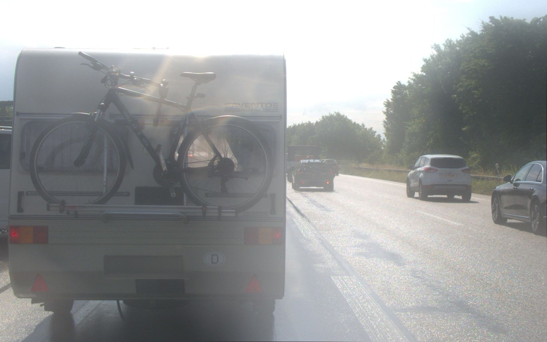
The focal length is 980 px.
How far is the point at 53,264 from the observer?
7345mm

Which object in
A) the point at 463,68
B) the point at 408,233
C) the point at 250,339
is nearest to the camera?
the point at 250,339

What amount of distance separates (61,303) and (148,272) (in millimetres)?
704

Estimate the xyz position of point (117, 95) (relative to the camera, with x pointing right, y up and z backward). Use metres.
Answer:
(-1.14, 0.53, -7.22)

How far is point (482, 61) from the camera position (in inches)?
2021

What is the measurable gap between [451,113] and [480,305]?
5948cm

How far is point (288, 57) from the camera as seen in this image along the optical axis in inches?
305

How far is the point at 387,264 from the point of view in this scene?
1406 cm

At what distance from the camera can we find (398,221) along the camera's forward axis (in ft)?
75.7

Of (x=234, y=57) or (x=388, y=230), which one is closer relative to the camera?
(x=234, y=57)

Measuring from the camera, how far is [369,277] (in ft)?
40.0

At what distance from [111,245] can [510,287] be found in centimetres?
582

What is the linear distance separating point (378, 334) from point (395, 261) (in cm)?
592

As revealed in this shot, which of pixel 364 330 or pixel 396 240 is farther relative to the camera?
pixel 396 240

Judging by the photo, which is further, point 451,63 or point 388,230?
point 451,63

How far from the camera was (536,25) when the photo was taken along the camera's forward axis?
5003 centimetres

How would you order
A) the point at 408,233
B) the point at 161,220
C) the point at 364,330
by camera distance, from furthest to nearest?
the point at 408,233 > the point at 364,330 > the point at 161,220

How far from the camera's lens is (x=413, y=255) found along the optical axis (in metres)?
15.1

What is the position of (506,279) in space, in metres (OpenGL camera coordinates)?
(2.96, -1.40, -12.34)

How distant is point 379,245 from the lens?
1637 cm

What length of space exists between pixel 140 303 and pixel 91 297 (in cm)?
37

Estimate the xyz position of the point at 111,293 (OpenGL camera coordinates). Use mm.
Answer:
(-1219, -952, -7431)

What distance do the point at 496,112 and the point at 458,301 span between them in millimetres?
46566
